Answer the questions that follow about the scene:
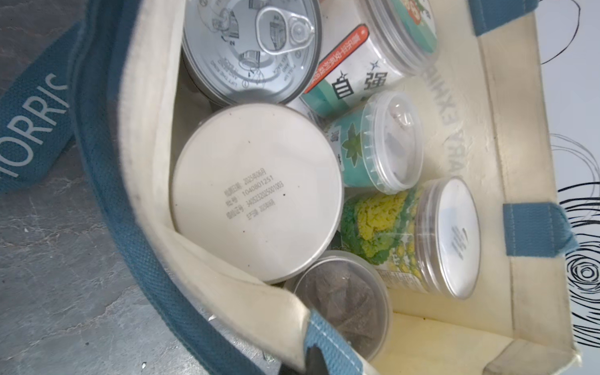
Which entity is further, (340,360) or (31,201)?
(31,201)

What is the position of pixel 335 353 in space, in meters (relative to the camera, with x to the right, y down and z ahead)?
(0.012, 0.053, 0.088)

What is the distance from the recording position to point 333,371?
0.085 m

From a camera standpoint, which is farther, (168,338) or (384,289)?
(168,338)

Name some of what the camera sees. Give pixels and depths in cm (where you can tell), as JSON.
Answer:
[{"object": "teal tub", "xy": [380, 142], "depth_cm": 18.3}, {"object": "blue strap", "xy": [101, 162]}, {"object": "print-lid jar", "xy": [398, 15], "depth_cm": 16.0}, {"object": "white-ended jar", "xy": [256, 191], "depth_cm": 12.8}, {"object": "pull-tab jar", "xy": [251, 33], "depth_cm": 14.3}, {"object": "yellow-green jar", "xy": [409, 237], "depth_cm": 18.9}]

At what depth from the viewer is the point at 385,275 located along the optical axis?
0.210 metres

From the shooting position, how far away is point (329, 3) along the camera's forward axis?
179 mm

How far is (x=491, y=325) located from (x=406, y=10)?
23.0 centimetres

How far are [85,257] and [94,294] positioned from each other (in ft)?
0.090

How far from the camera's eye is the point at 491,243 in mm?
218

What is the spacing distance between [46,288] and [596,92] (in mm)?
866

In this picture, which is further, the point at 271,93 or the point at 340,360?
the point at 271,93

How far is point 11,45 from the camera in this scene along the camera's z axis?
0.618 feet

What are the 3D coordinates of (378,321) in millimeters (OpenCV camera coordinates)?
(56, 91, 188)

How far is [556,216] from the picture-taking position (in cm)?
19.2

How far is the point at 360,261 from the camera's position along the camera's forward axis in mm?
192

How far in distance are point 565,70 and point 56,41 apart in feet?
2.683

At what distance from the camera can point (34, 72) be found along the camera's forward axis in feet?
0.619
